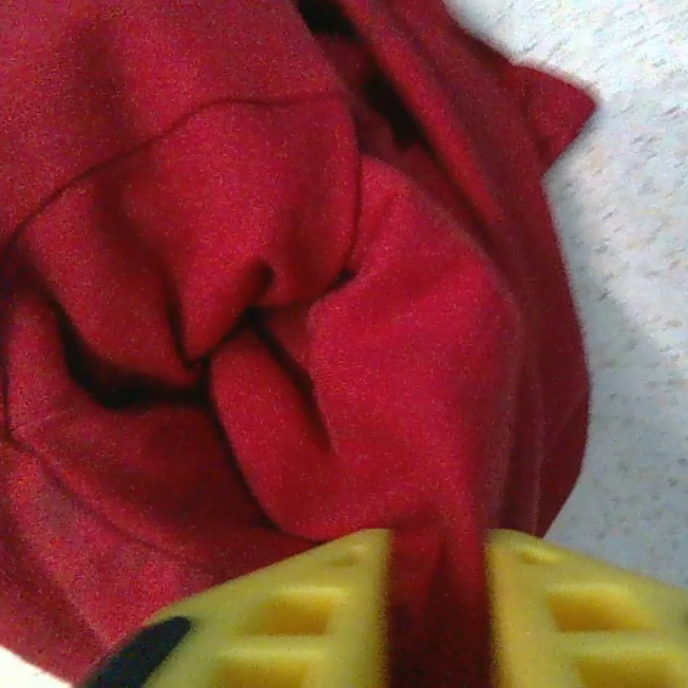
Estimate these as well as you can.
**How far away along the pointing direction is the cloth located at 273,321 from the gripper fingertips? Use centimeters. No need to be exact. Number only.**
6

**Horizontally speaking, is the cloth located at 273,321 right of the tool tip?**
nope

